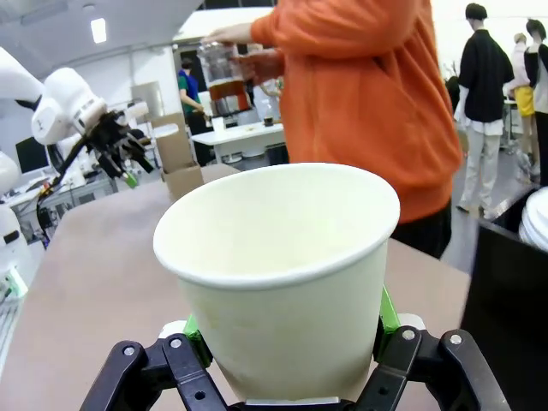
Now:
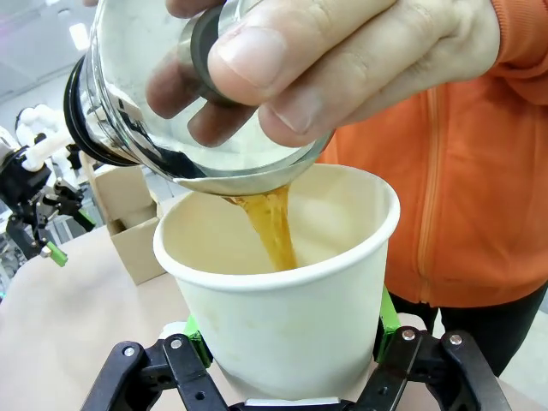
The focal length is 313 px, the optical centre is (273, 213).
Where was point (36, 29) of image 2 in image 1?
[61, 20]
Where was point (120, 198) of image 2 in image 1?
[171, 153]
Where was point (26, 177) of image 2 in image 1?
[116, 128]
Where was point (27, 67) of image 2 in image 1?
[46, 55]
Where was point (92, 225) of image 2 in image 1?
[152, 168]
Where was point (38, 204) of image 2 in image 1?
[119, 147]
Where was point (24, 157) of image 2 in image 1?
[121, 114]
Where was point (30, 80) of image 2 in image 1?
[46, 67]
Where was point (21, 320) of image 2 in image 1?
[84, 235]
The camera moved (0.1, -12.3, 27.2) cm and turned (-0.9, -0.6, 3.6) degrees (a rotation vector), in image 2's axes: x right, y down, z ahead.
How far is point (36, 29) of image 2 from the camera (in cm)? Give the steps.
In image 1: (61, 20)
Lens distortion: too large to triangulate
Estimated depth ≈ 229.9 cm
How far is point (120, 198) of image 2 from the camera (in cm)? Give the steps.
In image 1: (171, 153)
Lens distortion: too large to triangulate
Estimated depth ≈ 49.7 cm
